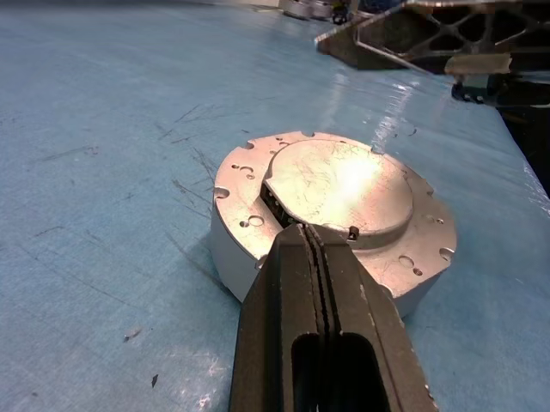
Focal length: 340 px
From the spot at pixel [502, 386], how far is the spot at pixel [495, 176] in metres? 0.220 meters
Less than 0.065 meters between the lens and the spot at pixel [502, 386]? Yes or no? no
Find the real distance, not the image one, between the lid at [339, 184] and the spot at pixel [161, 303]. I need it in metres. 0.079 meters
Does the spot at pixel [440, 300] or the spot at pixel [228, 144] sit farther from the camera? the spot at pixel [228, 144]
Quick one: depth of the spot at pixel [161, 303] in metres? 0.119 meters
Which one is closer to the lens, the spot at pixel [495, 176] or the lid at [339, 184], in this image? the lid at [339, 184]
